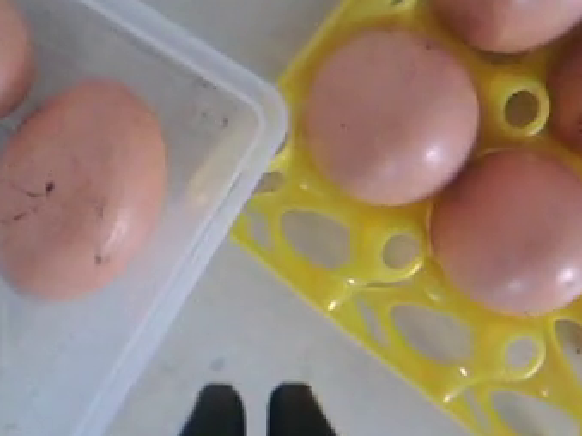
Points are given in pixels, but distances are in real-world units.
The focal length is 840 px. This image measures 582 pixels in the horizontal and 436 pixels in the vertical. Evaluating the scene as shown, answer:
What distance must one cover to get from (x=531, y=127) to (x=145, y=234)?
104 mm

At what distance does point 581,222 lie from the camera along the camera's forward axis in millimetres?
209

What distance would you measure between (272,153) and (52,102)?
0.188 ft

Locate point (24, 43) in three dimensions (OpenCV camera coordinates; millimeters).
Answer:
(-65, -43, 206)

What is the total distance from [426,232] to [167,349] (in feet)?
0.30

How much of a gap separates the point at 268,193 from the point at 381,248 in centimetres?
3.6

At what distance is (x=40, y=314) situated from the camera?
0.822 ft

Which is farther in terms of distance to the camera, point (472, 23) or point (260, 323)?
point (260, 323)

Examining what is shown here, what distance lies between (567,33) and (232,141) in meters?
0.10

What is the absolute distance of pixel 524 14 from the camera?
200 millimetres

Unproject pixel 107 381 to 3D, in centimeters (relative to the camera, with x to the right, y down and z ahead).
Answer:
(-5.7, 5.1, 26.1)

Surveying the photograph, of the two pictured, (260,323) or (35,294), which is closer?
(35,294)

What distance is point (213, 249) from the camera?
0.27 meters

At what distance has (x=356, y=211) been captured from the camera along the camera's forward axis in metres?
0.23

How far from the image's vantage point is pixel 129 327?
26.0cm

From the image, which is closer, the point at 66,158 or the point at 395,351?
the point at 66,158

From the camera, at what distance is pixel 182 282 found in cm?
26.3

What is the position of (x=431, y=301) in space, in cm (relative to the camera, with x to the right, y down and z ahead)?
(4.2, 2.5, 25.4)

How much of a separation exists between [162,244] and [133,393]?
0.05 m

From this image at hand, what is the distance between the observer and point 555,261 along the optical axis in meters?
0.21

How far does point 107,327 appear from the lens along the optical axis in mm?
258
